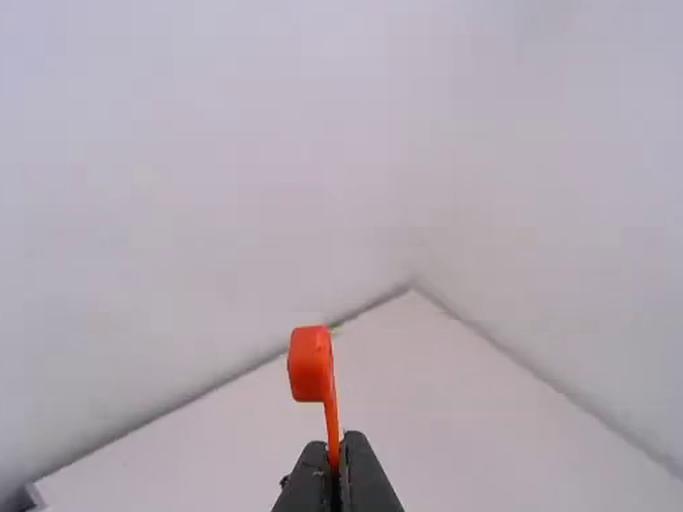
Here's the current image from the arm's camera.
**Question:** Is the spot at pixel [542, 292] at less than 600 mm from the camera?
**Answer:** nope

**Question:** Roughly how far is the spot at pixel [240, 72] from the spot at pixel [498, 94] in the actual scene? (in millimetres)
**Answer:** Straight line: 592 mm.

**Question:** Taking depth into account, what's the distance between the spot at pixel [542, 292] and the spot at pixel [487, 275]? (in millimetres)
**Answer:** Best guess: 106 mm.

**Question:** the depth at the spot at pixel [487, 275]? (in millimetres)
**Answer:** Approximately 1003 mm.

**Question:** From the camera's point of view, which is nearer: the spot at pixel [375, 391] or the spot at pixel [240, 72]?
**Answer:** The spot at pixel [240, 72] is closer.

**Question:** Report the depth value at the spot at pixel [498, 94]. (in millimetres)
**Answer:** I'd estimate 912 mm.

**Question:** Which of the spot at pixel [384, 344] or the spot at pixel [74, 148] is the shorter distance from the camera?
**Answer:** The spot at pixel [74, 148] is closer.

